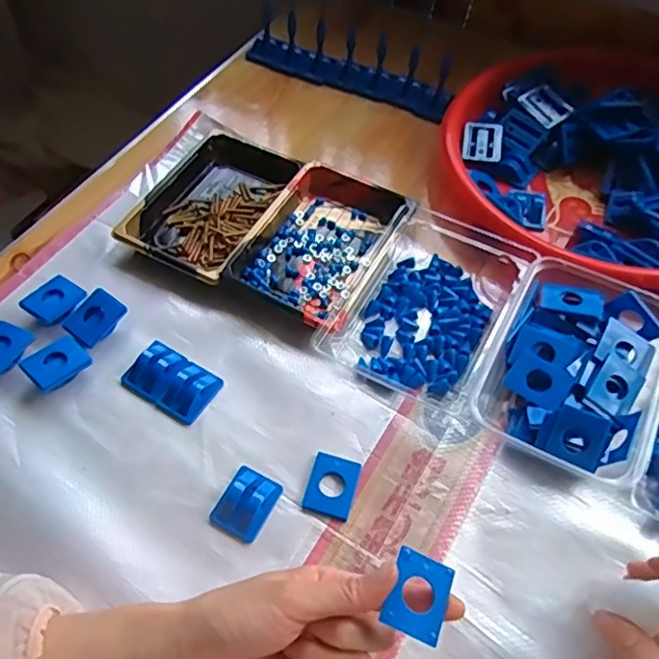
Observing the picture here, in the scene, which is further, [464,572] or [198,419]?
[198,419]

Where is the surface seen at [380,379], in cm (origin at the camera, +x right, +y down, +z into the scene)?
(3.8, 3.8, 45.4)

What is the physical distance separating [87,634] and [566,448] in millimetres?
320

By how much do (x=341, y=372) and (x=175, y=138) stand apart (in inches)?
12.36

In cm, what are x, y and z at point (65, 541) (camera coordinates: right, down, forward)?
(-17.6, 14.2, 37.3)

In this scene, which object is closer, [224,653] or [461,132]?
[224,653]

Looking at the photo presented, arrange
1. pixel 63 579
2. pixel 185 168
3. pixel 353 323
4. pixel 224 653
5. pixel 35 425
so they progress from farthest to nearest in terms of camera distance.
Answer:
pixel 185 168 → pixel 353 323 → pixel 35 425 → pixel 63 579 → pixel 224 653

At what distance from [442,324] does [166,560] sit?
274mm

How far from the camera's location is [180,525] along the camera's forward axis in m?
0.383

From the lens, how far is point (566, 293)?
482mm

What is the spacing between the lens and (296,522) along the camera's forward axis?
39.0 centimetres

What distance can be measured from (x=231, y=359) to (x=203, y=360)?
2.2 centimetres

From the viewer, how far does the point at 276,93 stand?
66.4 centimetres

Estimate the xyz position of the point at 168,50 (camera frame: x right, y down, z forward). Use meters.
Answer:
(-0.338, -0.579, 1.239)

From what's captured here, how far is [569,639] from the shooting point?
1.173 feet

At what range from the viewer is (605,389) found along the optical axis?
43.8 centimetres

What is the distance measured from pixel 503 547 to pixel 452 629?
64 mm

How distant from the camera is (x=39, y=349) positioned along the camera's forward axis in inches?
17.45

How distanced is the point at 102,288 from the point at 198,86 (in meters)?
0.311

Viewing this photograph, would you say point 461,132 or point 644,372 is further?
point 461,132

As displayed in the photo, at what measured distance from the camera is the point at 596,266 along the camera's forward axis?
492 mm

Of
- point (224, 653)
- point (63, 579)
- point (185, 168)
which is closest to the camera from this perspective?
point (224, 653)

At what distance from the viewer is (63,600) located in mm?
326
